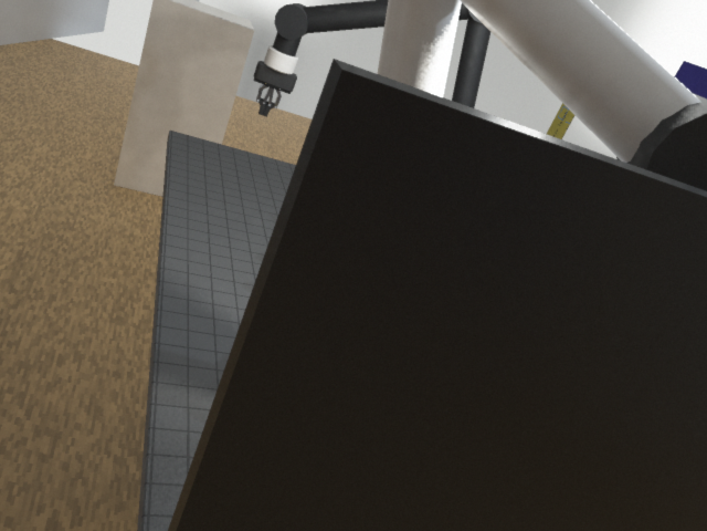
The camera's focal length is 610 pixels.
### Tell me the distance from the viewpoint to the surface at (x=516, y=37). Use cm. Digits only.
56.7

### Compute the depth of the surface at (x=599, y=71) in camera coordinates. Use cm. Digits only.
52.4

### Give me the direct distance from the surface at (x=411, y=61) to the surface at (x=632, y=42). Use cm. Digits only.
21.7

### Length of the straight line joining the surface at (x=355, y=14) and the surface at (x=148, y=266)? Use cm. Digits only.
160.2

